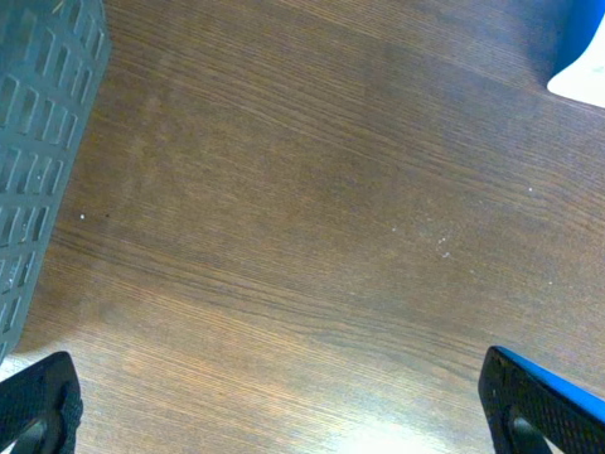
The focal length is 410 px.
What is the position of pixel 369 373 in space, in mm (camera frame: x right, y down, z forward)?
(61, 133, 374)

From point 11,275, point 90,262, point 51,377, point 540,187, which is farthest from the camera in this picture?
point 540,187

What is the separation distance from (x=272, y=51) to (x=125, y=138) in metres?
0.152

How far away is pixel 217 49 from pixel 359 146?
0.153m

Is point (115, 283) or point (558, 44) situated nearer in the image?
point (115, 283)

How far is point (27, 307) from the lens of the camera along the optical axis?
0.341 m

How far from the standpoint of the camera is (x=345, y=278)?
14.62 inches

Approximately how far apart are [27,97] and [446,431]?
424 mm

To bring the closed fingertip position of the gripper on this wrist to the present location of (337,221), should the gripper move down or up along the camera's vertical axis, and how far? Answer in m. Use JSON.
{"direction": "up", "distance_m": 0.039}

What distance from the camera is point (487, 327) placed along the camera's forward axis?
38.3 centimetres

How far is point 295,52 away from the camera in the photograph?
14.40 inches

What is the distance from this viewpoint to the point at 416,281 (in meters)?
0.377

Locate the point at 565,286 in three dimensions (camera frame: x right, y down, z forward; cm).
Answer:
(24.4, 5.6, 38.9)

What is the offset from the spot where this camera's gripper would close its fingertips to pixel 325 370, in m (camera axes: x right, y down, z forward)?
(0.026, 0.095, 0.275)

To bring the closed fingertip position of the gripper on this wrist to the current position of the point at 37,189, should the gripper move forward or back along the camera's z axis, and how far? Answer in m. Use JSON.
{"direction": "forward", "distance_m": 0.192}

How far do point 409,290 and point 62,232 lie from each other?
0.313 meters

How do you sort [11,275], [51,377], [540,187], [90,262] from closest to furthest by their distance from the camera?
[51,377]
[11,275]
[90,262]
[540,187]

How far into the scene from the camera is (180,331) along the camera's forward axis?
358 millimetres

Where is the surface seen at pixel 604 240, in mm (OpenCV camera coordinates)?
(281, 12, 392)

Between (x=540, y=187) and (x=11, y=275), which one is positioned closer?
(x=11, y=275)

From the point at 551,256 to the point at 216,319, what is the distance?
0.313 m

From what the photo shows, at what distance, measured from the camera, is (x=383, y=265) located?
1.228 feet

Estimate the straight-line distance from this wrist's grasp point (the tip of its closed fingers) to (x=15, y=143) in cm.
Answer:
23.4

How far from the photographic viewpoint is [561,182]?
0.388 metres

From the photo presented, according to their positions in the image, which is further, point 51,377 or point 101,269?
point 101,269

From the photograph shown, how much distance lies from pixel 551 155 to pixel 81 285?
17.42 inches

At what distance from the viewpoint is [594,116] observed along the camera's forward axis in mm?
390
